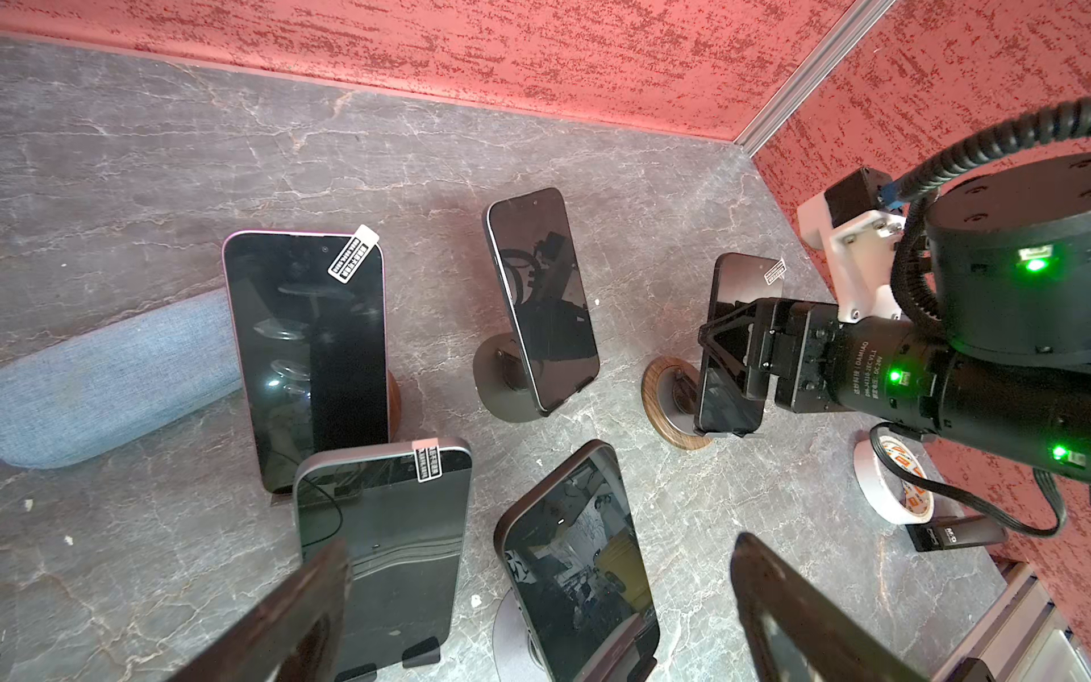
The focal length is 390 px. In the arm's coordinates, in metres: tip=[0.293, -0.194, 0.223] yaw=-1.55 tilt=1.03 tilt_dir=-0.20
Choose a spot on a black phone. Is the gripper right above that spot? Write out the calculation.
Black phone: at (528, 233)
Where the gripper would land: (450, 568)
Gap right in the image ≈ 0.026 m
Gap up in the image ≈ 0.189 m
Image right, in the arm's axes = (cos(yaw), sin(yaw)) = (cos(-1.55), sin(-1.55)) = (0.021, -1.000)
Image up, in the arm's axes = (-sin(yaw), cos(yaw)) = (1.000, 0.021)
Move = gap right * image right + gap up * image up = 0.026 * (0.021, -1.000) + 0.189 * (1.000, 0.021) = (0.190, -0.022) m
Target = tip + move = (0.293, -0.194) + (0.190, -0.022) = (0.483, -0.216) m
Length of the move = sqrt(0.190^2 + (-0.022)^2) = 0.191 m
Lined up (within 0.02 m)? 0.191 >= 0.02, so no
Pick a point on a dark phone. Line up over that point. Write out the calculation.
Dark phone: at (566, 545)
Where the gripper would land: (450, 568)
Gap right in the image ≈ 0.045 m
Gap up in the image ≈ 0.007 m
Image right, in the arm's axes = (cos(yaw), sin(yaw)) = (cos(-1.55), sin(-1.55)) = (0.021, -1.000)
Image up, in the arm's axes = (-sin(yaw), cos(yaw)) = (1.000, 0.021)
Move = gap right * image right + gap up * image up = 0.045 * (0.021, -1.000) + 0.007 * (1.000, 0.021) = (0.008, -0.045) m
Target = tip + move = (0.293, -0.194) + (0.008, -0.045) = (0.301, -0.239) m
Length of the move = sqrt(0.008^2 + (-0.045)^2) = 0.046 m
Lined up before moving (within 0.02 m)? 0.046 >= 0.02, so no
